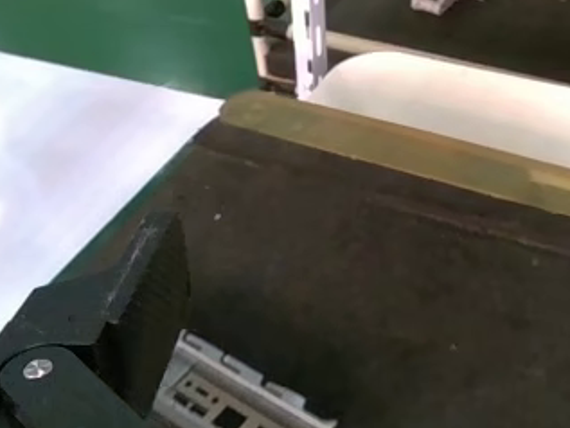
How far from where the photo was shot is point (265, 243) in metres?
0.455

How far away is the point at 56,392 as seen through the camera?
10.6cm

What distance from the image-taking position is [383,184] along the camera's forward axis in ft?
1.551

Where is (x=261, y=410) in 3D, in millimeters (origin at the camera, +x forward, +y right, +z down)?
(369, -9, 91)

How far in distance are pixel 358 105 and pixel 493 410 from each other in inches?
12.10

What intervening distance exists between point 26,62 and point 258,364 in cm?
49.4

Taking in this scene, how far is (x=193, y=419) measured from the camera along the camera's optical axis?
36.9 cm

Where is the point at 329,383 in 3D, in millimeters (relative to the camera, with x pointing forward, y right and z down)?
(387, 23, 83)

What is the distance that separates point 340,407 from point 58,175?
386 mm

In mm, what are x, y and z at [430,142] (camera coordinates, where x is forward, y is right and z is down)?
(494, 94, -46)

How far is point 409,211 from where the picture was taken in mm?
460

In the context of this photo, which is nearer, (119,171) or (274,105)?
(274,105)

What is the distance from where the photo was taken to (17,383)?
0.359ft

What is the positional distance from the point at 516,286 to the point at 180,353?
18.0cm

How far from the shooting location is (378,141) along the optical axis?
1.645ft

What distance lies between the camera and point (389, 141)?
0.500 metres

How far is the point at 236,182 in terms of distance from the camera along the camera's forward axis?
1.619ft

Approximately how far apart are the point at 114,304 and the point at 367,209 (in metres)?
0.347

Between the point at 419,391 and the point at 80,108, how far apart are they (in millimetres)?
466
